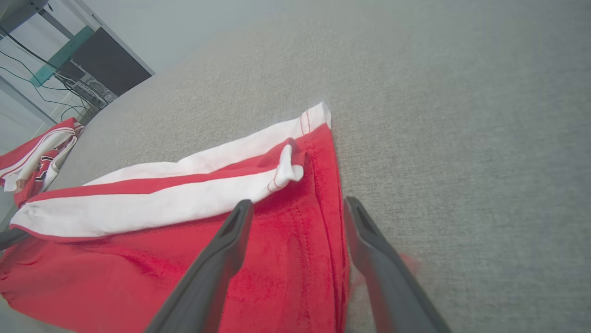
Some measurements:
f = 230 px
the spot at pixel [302, 186] z-depth:
13.6 cm.
the spot at pixel [262, 295] camera distance:
12.0 cm.
proximity winner the spot at pixel [446, 93] vs the spot at pixel [380, 15]:
The spot at pixel [446, 93].
true distance the spot at pixel [546, 159] to the spot at pixel [232, 72]:
27.2 cm.
the spot at pixel [86, 316] z-depth:
16.0 cm.
range to the spot at pixel [546, 159]:
9.5 cm.
distance from camera to the spot at pixel [232, 72]:
25.8 cm.
